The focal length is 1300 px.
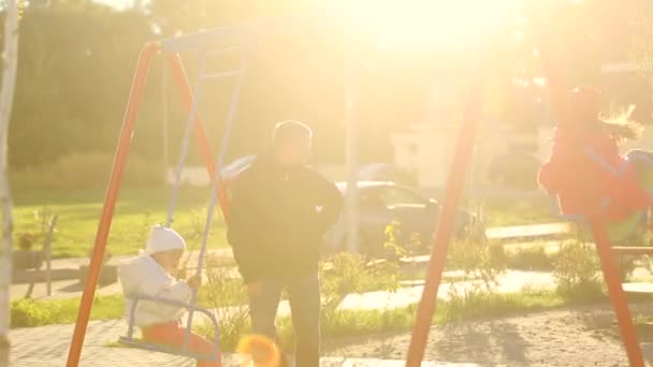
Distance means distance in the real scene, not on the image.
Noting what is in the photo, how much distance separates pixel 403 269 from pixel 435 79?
50435mm

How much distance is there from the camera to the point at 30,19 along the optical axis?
2608 inches

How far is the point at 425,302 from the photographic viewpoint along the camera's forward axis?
661 centimetres

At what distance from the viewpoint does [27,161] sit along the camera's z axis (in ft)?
210

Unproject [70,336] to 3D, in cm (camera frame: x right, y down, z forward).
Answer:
(-255, 153, 1291)

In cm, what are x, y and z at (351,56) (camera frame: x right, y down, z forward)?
(34, -170, 1727)

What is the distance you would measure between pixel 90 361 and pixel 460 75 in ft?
161

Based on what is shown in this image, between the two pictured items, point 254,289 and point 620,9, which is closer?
point 254,289

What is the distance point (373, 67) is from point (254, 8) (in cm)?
946

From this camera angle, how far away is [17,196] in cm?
5059

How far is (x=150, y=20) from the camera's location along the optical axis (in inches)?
2879

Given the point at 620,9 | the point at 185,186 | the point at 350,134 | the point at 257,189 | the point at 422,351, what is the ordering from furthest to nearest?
the point at 185,186, the point at 620,9, the point at 350,134, the point at 257,189, the point at 422,351

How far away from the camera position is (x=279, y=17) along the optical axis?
28.5 ft

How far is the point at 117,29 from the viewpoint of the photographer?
71188 mm

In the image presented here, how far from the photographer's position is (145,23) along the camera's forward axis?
7238cm

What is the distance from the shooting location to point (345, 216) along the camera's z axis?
22422 mm

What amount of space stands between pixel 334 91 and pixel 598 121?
57.3m

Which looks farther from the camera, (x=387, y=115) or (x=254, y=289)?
(x=387, y=115)

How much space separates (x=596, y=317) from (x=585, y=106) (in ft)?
17.1

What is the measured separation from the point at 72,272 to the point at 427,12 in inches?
585

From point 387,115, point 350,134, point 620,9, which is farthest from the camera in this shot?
point 387,115

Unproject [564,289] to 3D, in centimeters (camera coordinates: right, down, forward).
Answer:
(275, 123, 1501)

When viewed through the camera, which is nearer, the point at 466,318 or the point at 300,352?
the point at 300,352
